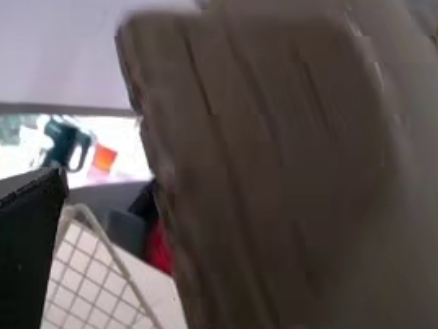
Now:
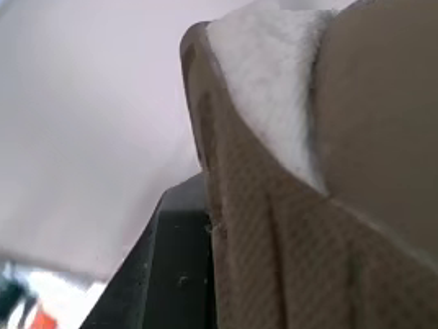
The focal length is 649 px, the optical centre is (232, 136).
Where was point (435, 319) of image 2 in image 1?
on the gripper
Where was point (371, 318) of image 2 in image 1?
on the gripper
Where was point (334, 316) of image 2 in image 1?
on the gripper
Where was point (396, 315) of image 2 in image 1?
on the gripper
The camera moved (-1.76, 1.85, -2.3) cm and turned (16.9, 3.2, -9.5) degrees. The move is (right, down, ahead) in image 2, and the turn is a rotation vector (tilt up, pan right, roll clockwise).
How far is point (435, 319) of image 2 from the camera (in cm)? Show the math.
In image 1: it moves with the camera, so can't triangulate
Depth by eye ≈ 5.6 cm
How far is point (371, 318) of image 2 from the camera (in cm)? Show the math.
In image 1: it moves with the camera, so can't triangulate
Depth by eye ≈ 5.8 cm
